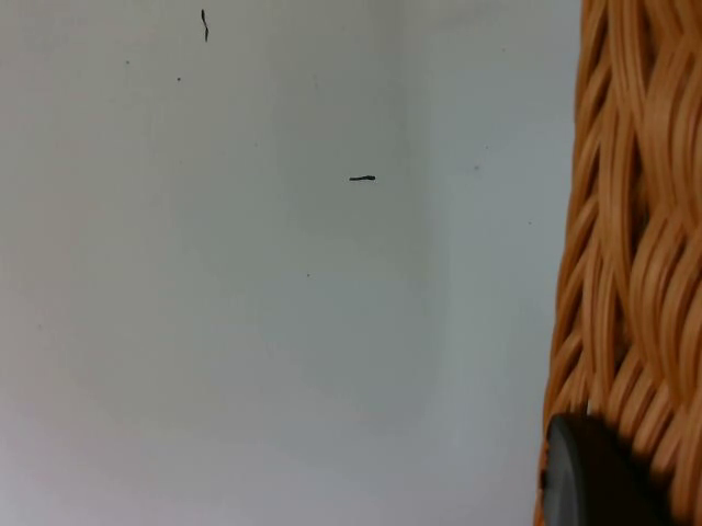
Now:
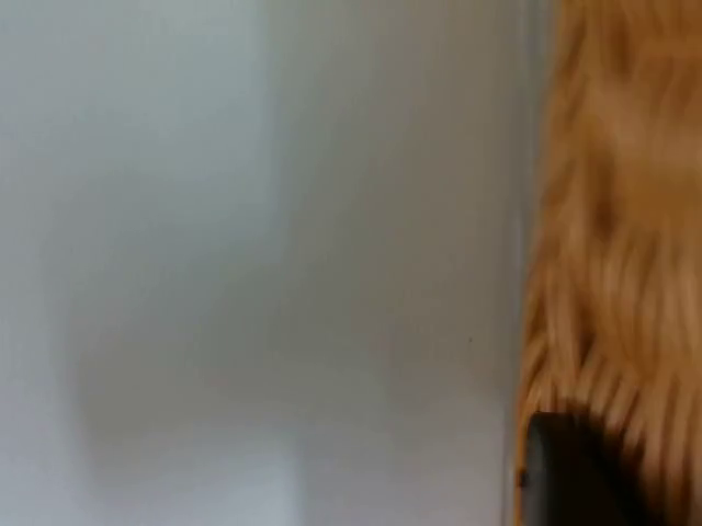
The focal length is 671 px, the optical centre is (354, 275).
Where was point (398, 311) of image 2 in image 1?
out of view
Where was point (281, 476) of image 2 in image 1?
out of view
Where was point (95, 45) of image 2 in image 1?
out of view
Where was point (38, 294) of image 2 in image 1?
out of view
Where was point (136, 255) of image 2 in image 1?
out of view
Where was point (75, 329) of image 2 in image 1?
out of view
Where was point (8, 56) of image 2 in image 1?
out of view
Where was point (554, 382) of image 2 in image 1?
moved
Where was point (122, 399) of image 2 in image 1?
out of view
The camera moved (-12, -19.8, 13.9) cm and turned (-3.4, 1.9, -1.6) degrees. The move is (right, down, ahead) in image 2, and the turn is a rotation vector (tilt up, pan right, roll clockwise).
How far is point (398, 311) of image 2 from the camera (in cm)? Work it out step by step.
In image 1: out of view, so can't triangulate
Estimated depth: about 12.9 cm
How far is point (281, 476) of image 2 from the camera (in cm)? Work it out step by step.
In image 1: out of view, so can't triangulate
Estimated depth: about 12.3 cm
